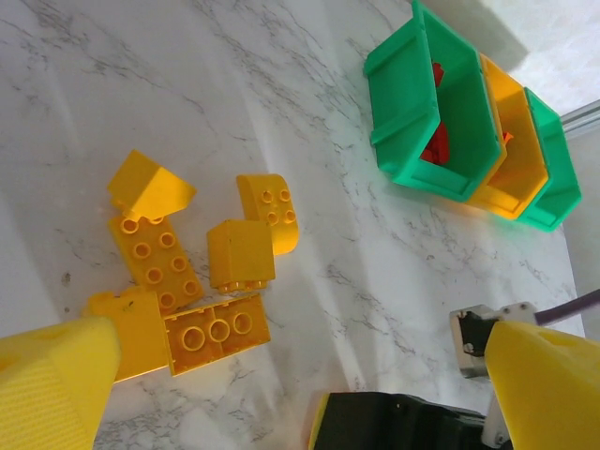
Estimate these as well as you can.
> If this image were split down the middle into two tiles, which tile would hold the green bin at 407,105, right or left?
right
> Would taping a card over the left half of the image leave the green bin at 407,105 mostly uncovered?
yes
